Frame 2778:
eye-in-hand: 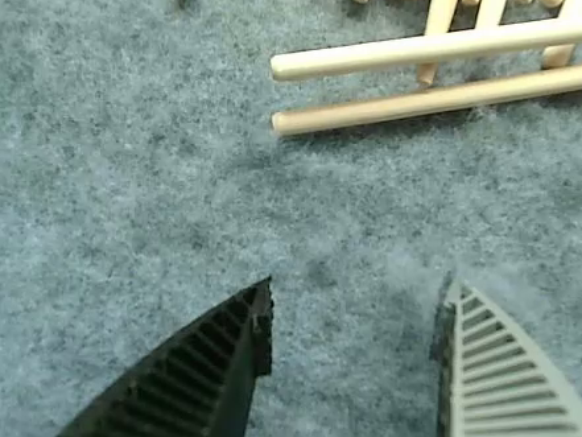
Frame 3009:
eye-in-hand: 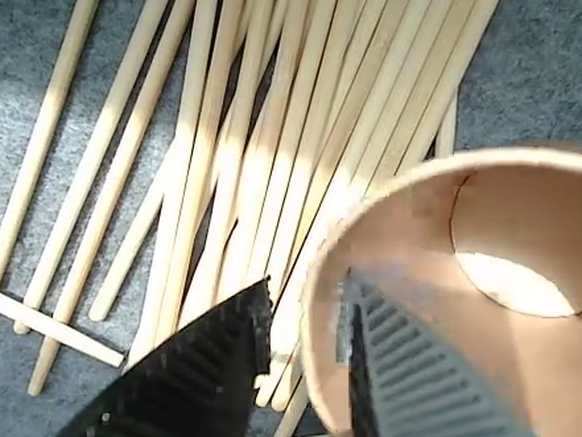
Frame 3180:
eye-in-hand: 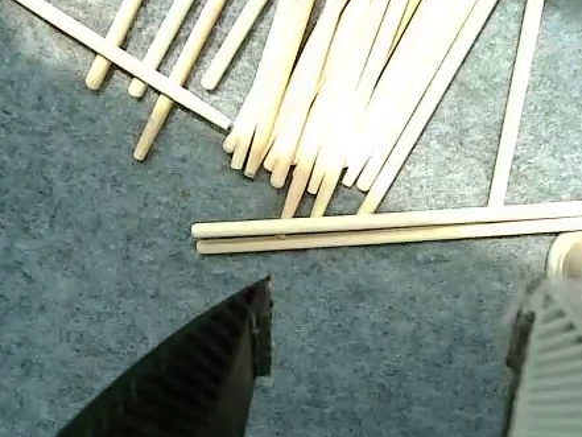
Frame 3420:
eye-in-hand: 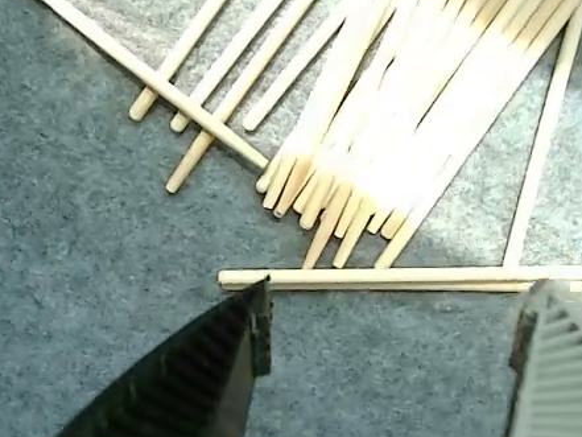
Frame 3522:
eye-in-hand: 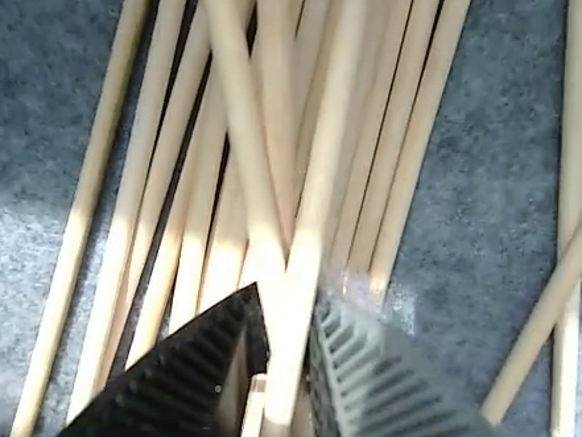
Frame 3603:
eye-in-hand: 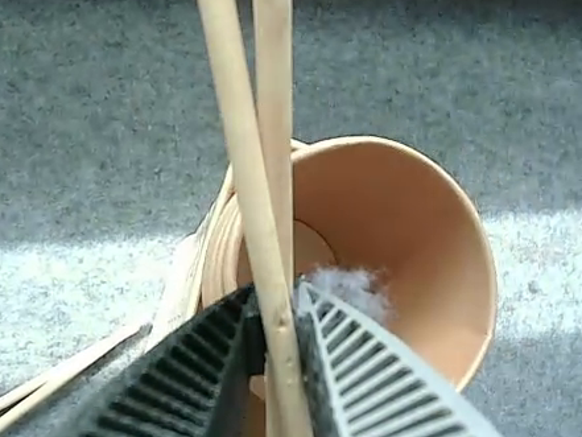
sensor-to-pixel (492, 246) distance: 40 cm.
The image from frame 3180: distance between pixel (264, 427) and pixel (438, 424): 8 cm.
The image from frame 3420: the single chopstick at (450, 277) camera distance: 24 cm.
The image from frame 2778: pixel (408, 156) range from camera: 18 cm.
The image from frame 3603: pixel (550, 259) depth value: 39 cm.
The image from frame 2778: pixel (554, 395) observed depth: 9 cm.
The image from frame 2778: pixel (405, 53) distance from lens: 16 cm.
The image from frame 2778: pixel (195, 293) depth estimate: 18 cm.
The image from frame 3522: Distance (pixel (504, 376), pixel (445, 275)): 3 cm.
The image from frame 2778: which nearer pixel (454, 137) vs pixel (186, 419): Pixel (186, 419).
